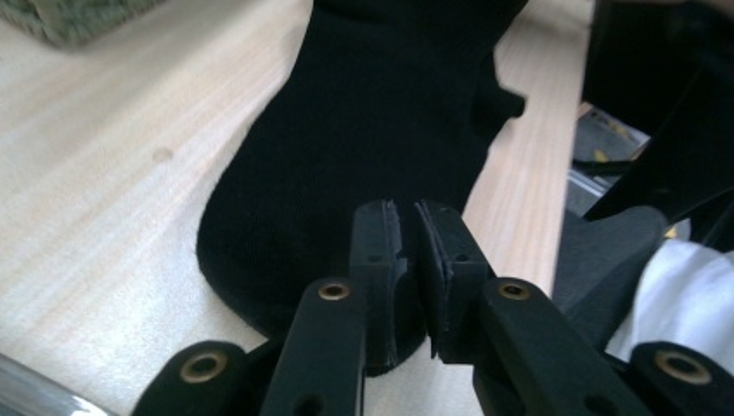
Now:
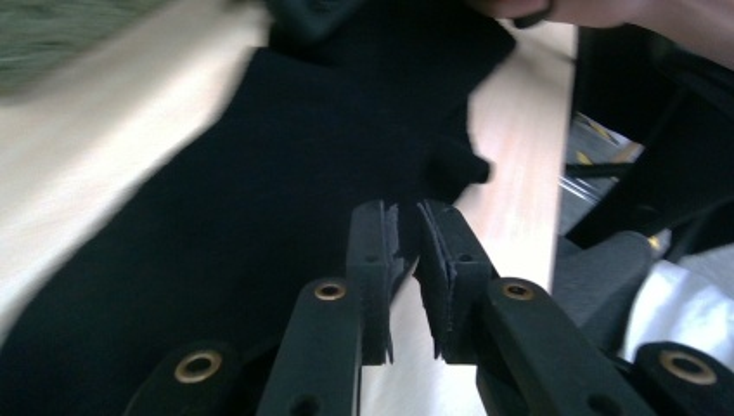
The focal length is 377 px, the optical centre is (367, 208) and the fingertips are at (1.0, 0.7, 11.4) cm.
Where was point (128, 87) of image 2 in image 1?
[176, 44]
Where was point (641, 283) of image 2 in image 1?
[650, 258]
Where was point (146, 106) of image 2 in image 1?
[191, 60]
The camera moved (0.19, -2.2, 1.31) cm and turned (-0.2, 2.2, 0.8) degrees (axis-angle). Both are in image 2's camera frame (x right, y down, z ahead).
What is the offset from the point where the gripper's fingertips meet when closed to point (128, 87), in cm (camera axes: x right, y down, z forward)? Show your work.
In image 1: (176, 44)
Lens distortion: small
Without the rotation = (176, 44) rotated by (0.2, -2.2, -0.8) degrees = (155, 42)
Shift in y = 42 - 87 = -45 px
Pixels from centre = 42 - 208 = -166 px
Depth = (focal length * move down - pixels from centre * move ahead) / shift = (377 * (-2.2) - (-166) * 1.31) / (-45) = (-829.4 - (-217.46)) / (-45) = -611.94 / (-45) = 13.6 cm
Right of the camera = (x - centre x) * depth / focal length = (128 - 367) * 13.6 / 377 = -8.6 cm
Down from the camera = (y - centre y) * depth / focal length = (87 - 208) * 13.6 / 377 = -4.4 cm
From the fingertips = (right, down, depth) - fingertips = (-8.6, -4.4, 13.6) - (1.0, 0.7, 11.4) = (-9.6, -5.1, 2.2) cm
Is that point where the fingertips would close? no
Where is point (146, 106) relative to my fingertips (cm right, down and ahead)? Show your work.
In image 1: (191, 60)
Lens distortion: small
Without the rotation = (191, 60) rotated by (0.2, -2.2, -0.8) degrees = (171, 58)
Shift in y = 58 - 106 = -48 px
Pixels from centre = 58 - 208 = -150 px
Depth = (focal length * move down - pixels from centre * move ahead) / shift = (377 * (-2.2) - (-150) * 1.31) / (-48) = (-829.4 - (-196.5)) / (-48) = -632.9 / (-48) = 13.2 cm
Right of the camera = (x - centre x) * depth / focal length = (146 - 367) * 13.2 / 377 = -7.7 cm
Down from the camera = (y - centre y) * depth / focal length = (106 - 208) * 13.2 / 377 = -3.6 cm
From the fingertips = (right, down, depth) - fingertips = (-7.7, -3.6, 13.2) - (1.0, 0.7, 11.4) = (-8.7, -4.3, 1.8) cm
Is that point where the fingertips would close? no
